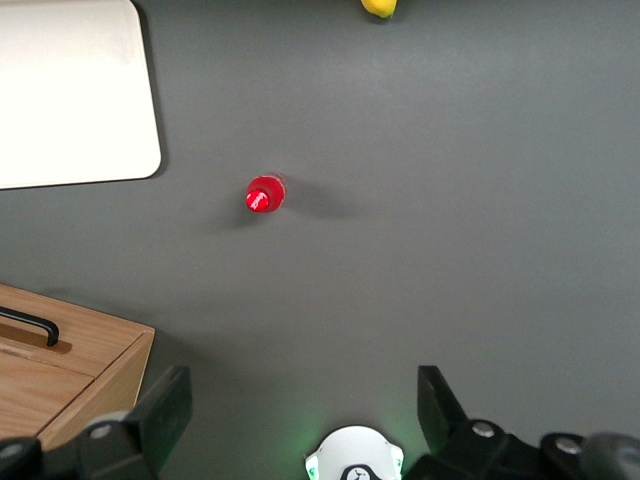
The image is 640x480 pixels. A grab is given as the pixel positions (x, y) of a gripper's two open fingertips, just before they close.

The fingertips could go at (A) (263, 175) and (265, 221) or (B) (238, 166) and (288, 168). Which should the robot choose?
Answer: A

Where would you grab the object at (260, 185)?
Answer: [[249, 180], [280, 213]]

